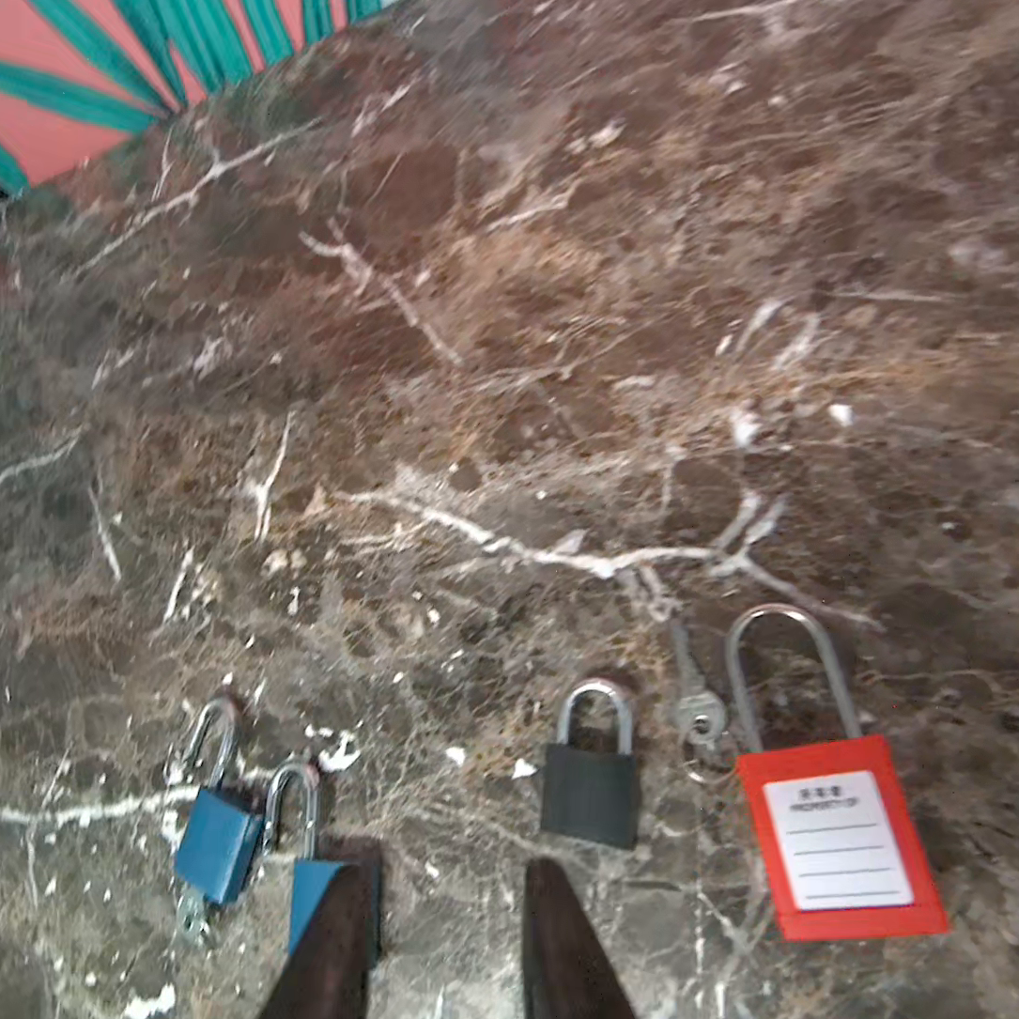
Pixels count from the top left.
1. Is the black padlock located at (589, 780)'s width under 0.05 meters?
Yes.
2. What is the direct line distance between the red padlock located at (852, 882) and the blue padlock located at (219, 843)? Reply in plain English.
distance from the red padlock located at (852, 882) to the blue padlock located at (219, 843) is roughly 0.234 meters
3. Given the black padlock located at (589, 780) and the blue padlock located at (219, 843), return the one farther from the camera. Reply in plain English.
Of the black padlock located at (589, 780) and the blue padlock located at (219, 843), the camera is farther from the blue padlock.
